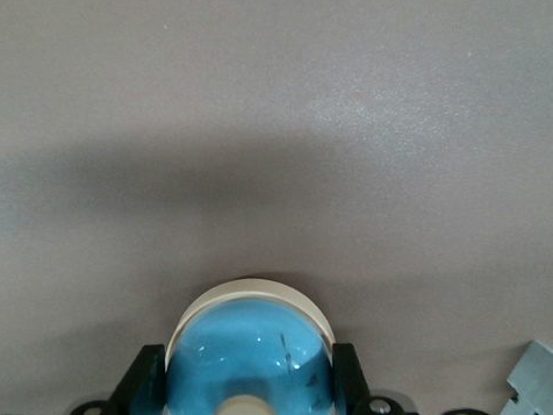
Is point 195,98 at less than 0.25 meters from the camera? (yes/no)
yes
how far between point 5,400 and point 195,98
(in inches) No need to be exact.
approximately 6 inches
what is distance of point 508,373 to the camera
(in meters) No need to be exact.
approximately 0.18 meters
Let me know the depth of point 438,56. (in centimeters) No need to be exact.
approximately 16 centimeters
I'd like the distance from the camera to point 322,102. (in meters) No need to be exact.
approximately 0.17 meters
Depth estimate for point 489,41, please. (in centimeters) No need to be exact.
approximately 16 centimeters
